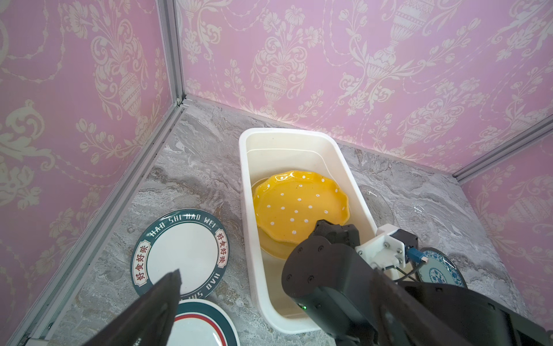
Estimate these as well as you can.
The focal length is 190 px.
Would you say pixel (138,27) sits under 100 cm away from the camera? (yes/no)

Yes

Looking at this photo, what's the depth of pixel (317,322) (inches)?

Approximately 6.5 in

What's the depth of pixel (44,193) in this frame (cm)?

Approximately 31.9 cm

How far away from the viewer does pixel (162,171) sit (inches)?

Approximately 19.6 in

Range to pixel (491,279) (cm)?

Approximately 58.1 cm

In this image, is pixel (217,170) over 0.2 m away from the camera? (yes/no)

Yes

